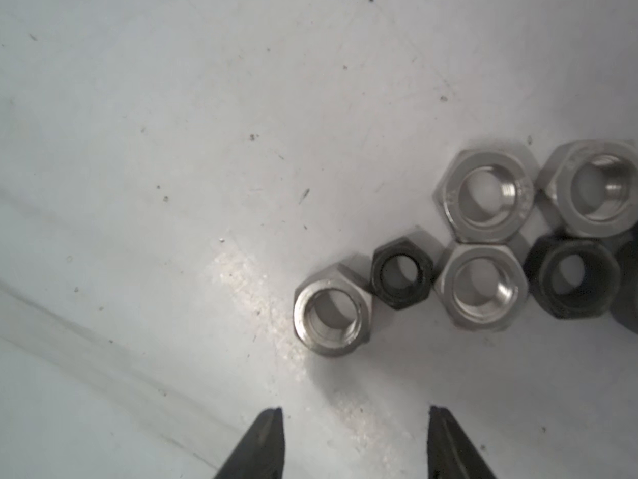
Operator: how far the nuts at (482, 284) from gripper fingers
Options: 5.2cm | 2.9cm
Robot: 5.2cm
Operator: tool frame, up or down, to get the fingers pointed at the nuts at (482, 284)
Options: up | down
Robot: up
